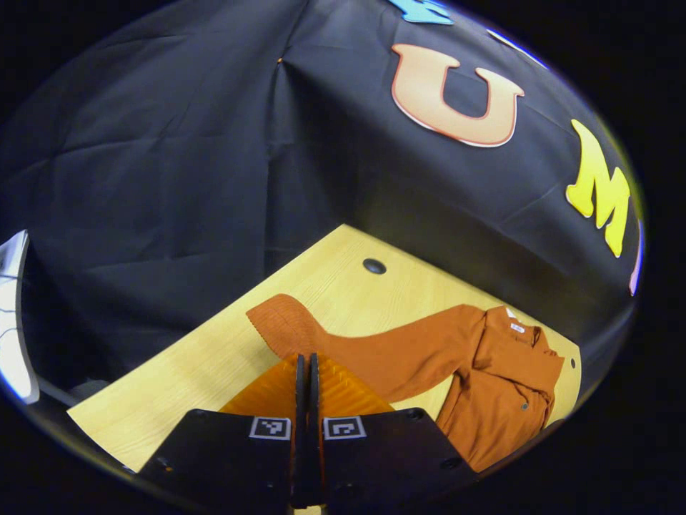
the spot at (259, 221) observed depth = 21.6 in
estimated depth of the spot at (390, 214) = 19.3 in
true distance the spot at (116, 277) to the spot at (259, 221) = 16.8 in
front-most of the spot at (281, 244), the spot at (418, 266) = the spot at (418, 266)
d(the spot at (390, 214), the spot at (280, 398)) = 18.3 in
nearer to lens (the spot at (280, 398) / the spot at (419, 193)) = the spot at (280, 398)
